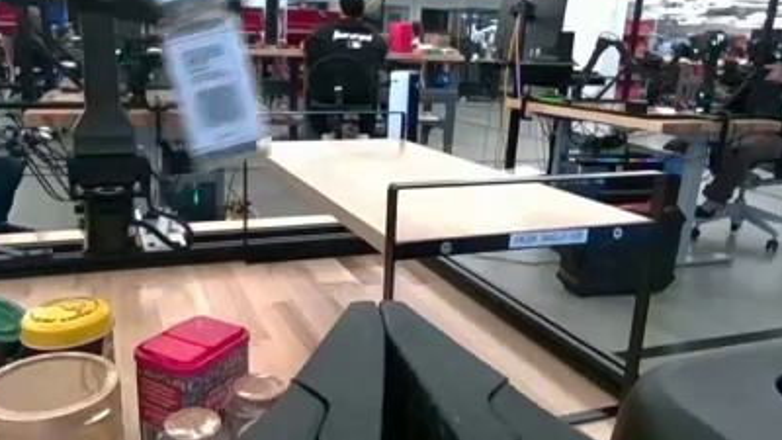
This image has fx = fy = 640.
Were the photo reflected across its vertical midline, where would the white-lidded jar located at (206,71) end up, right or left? right
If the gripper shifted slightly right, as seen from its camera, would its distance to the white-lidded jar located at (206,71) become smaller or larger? larger
